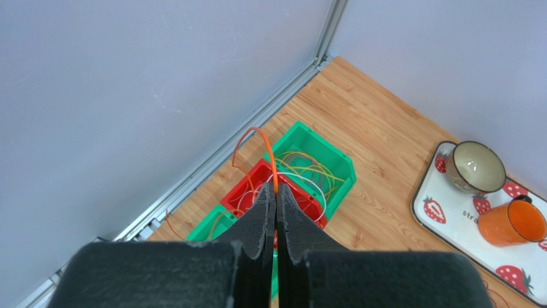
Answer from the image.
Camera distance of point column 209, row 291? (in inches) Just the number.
1.2

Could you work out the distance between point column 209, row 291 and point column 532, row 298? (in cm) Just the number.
83.3

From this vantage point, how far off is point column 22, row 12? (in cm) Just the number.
22.0

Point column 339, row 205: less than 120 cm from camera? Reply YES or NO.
YES

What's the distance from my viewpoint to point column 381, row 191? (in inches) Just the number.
25.5

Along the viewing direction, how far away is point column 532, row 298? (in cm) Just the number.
57.9

